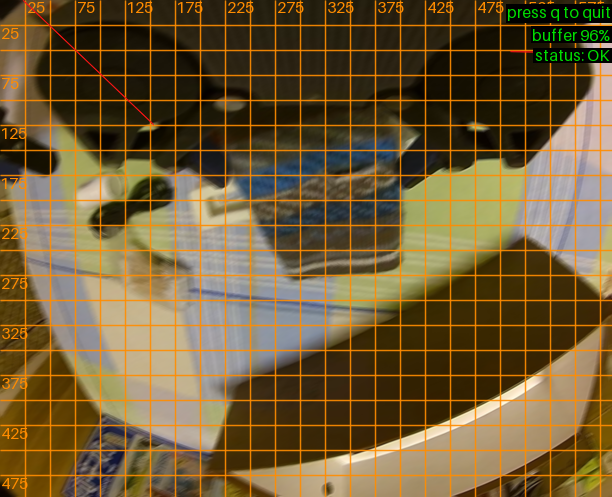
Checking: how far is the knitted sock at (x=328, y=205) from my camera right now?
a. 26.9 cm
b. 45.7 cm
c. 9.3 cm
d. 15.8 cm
d
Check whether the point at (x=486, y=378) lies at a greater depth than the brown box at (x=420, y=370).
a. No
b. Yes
a
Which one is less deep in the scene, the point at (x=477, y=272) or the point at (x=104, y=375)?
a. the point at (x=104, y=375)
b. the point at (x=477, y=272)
b
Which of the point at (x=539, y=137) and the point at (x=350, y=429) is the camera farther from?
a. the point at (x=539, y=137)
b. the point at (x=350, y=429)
b
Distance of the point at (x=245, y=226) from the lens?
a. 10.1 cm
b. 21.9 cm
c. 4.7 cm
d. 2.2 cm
b
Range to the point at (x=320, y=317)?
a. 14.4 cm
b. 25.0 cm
b
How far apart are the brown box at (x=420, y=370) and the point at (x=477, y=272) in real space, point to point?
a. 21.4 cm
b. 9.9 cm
b
